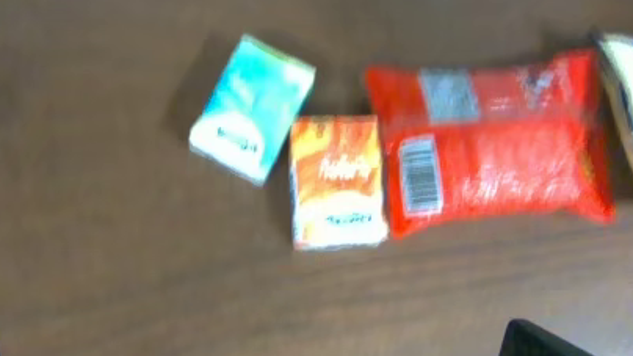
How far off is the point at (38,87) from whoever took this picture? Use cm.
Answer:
Approximately 31.0cm.
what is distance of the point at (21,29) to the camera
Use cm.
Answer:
31.8cm from the camera.
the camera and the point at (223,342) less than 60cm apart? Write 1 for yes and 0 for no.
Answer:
1
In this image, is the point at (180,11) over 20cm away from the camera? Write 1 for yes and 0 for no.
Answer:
1
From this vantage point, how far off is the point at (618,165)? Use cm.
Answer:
It's 38.2cm away.
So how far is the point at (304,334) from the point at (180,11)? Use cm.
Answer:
roughly 23.0cm
